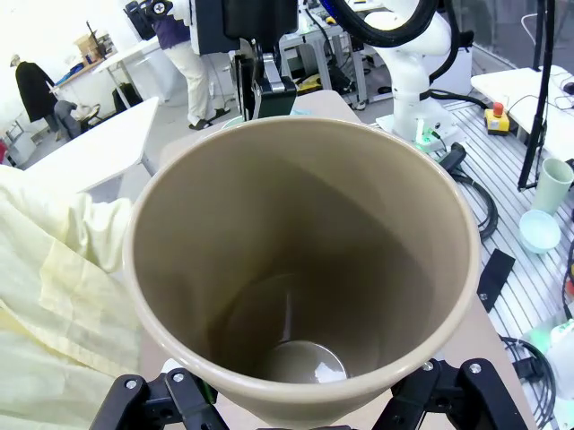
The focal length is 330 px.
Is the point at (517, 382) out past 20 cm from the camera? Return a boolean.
True
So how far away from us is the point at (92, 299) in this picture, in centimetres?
48.5
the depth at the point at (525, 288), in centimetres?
56.1
